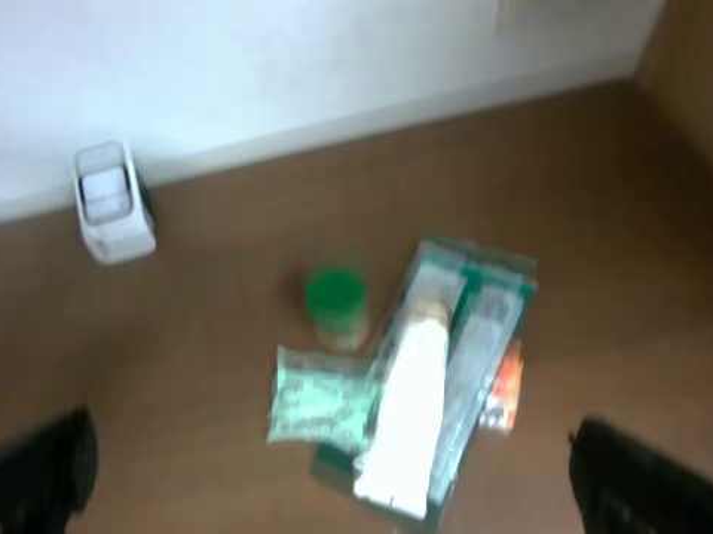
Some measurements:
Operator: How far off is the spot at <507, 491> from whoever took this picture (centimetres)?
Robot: 48.1
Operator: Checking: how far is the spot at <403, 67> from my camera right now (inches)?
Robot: 27.4
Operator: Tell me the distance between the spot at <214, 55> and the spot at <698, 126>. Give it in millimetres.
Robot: 668
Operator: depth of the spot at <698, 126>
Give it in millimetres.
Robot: 697
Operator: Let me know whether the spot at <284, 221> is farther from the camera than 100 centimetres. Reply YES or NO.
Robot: NO
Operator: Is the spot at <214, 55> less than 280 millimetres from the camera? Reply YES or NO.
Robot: NO
